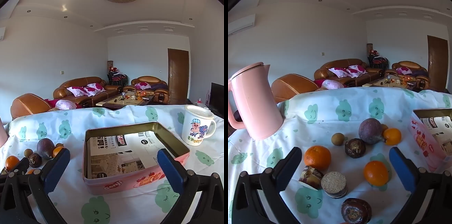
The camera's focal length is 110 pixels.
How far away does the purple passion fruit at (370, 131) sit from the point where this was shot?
around 0.179 m
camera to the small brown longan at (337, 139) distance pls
around 0.202 m
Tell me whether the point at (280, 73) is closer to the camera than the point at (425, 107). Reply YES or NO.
NO
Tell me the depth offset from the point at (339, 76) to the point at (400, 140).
around -2.049 m
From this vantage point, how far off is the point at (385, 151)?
around 0.174 m
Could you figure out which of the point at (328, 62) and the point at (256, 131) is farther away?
the point at (328, 62)
